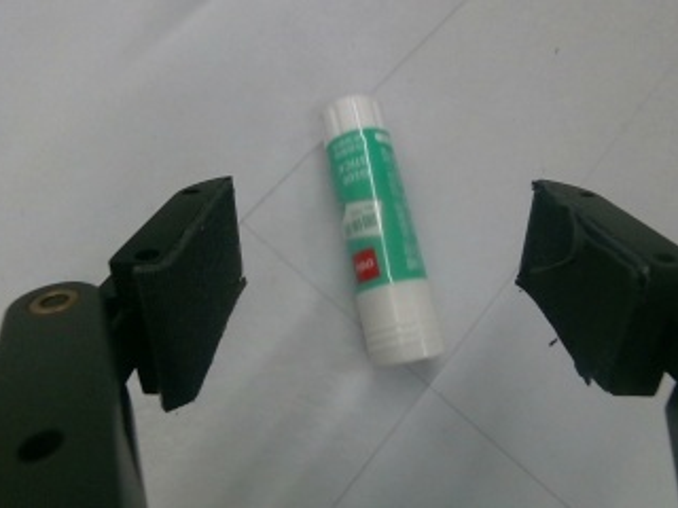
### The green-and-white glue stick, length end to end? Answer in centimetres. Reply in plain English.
About 10 cm.

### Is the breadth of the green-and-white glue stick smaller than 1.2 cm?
no

